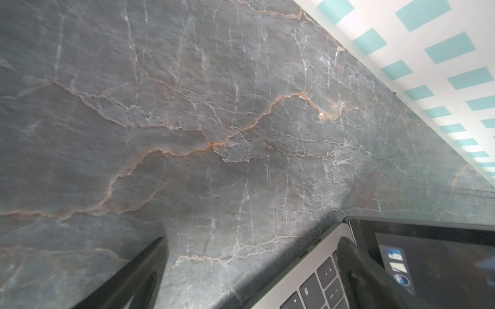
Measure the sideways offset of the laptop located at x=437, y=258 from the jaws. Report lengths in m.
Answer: right: 0.125
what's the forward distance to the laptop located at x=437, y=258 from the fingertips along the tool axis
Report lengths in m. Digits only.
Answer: 0.010
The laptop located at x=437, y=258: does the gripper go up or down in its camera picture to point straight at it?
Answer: down
